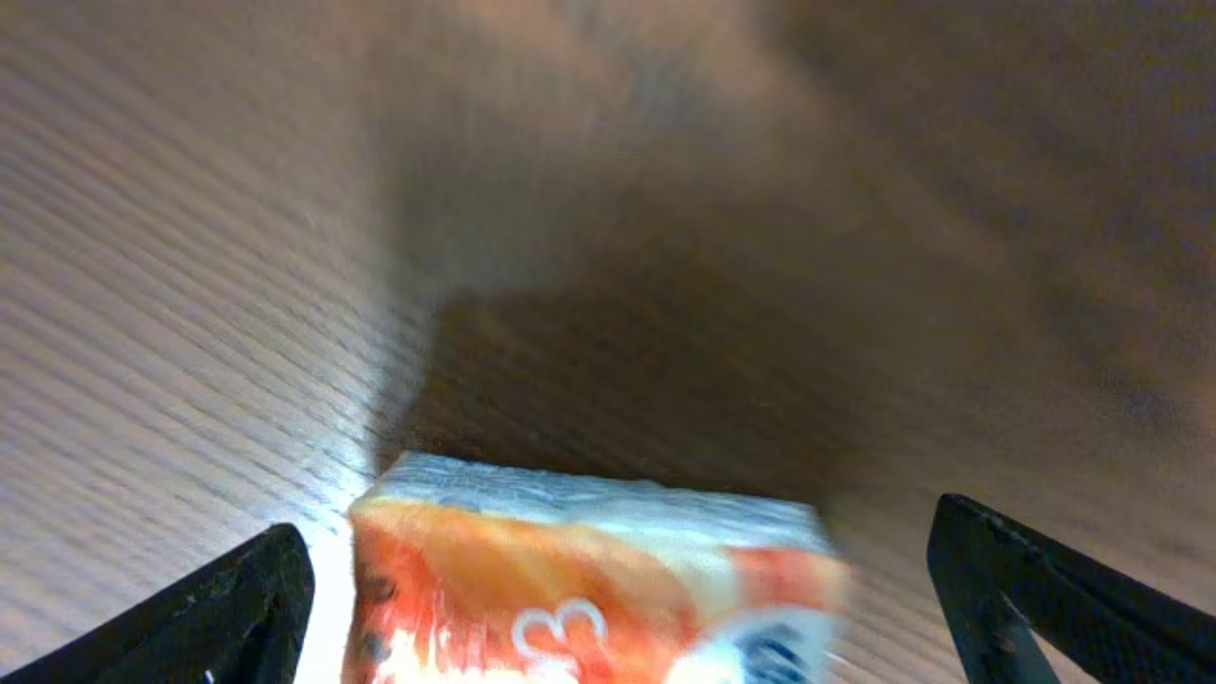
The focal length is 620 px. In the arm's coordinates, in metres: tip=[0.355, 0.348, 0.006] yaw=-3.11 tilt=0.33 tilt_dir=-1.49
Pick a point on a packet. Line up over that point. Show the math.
Packet: at (551, 578)
Going straight down, the gripper lands at: (601, 565)
Error right in the picture ≈ -0.007 m
Error up in the picture ≈ 0.003 m
Picture right, in the arm's axes = (cos(yaw), sin(yaw)) = (cos(-3.11), sin(-3.11)) = (-1.000, -0.032)
Picture up, in the arm's axes = (-sin(yaw), cos(yaw)) = (0.032, -1.000)
Move = error right × picture right + error up × picture up = -0.007 × (-1.000, -0.032) + 0.003 × (0.032, -1.000) = (0.007, -0.003) m
Target = tip + move = (0.355, 0.348) + (0.007, -0.003) = (0.362, 0.345) m
Length of the move = √(0.007² + (-0.003)²) = 0.008 m
Lined up already (within 0.02 m)? 0.008 < 0.02, so yes
